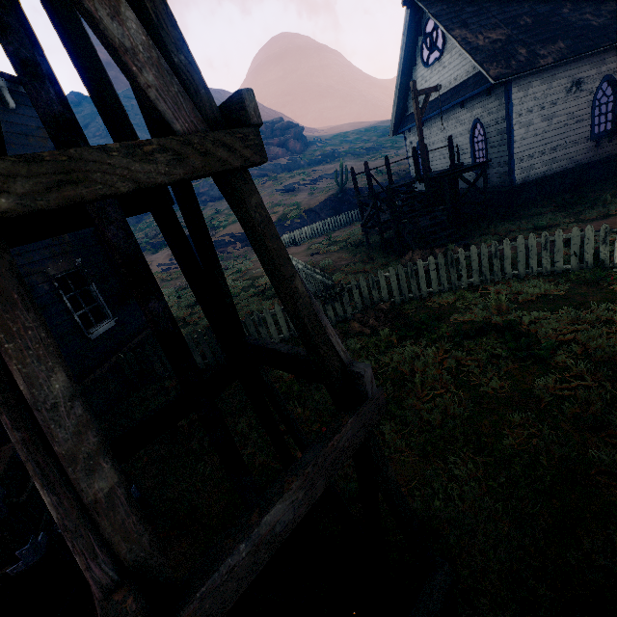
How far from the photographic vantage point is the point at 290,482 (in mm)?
1359

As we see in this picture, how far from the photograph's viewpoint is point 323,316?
65.2 inches

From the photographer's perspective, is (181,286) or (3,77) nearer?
(3,77)

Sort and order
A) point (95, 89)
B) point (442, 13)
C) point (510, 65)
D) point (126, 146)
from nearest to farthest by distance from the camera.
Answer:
point (126, 146), point (95, 89), point (510, 65), point (442, 13)

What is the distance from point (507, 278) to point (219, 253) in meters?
21.9

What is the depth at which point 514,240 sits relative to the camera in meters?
9.84

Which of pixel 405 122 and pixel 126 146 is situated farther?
pixel 405 122

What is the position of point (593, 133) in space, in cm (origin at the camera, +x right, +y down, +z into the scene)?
(1174, -721, 1271)

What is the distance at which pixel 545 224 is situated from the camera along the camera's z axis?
32.7 ft

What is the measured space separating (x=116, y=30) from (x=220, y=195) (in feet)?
137

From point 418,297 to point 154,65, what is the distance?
7.75 m

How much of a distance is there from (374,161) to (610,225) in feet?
107

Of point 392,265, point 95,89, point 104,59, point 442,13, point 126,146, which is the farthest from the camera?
point 104,59

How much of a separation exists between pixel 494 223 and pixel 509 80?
538 cm

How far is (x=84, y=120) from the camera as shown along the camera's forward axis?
56.3 meters

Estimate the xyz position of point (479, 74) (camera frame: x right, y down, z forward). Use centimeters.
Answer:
(714, -976, 1288)

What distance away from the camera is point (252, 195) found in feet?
4.38

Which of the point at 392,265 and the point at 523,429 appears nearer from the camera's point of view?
the point at 523,429

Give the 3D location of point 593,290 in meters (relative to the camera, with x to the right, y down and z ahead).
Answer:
(5.61, -0.35, 6.07)

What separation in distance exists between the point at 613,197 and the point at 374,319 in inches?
430

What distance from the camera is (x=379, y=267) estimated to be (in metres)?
11.2

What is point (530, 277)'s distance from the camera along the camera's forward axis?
23.7 feet

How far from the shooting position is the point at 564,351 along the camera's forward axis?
4727 millimetres
